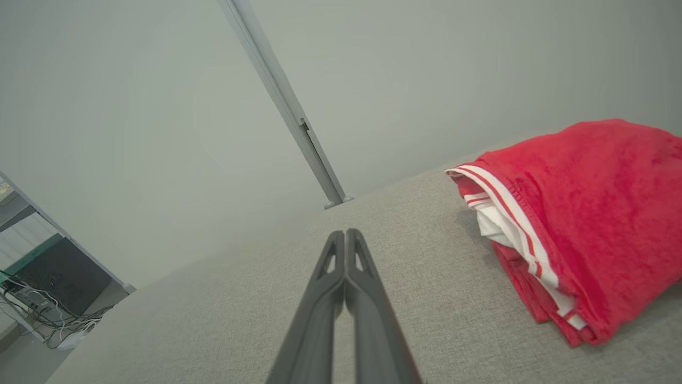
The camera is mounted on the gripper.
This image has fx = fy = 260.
* **nearer the camera, the spot at pixel 136,266 or the spot at pixel 464,253:** the spot at pixel 464,253
* **depth at the spot at pixel 522,146:** 25.8 cm
* **distance from camera to the spot at pixel 562,225:** 19.1 cm
* **the spot at pixel 556,273 distance from viewpoint:** 17.0 cm
* **the spot at pixel 515,193 range from camera:** 22.0 cm
* **the spot at pixel 527,173 range from camera:** 23.1 cm
